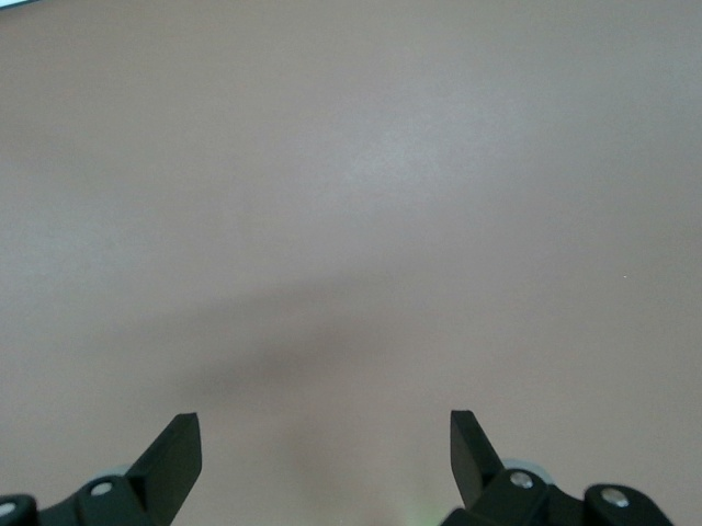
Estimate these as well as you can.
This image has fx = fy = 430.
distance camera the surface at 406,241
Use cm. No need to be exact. 64 centimetres
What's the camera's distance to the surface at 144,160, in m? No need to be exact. 0.63 metres
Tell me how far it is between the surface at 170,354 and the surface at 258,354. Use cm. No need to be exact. 14 centimetres
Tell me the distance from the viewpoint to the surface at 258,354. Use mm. 667 millimetres
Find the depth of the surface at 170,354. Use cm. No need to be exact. 67 centimetres
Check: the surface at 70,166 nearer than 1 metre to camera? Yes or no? yes
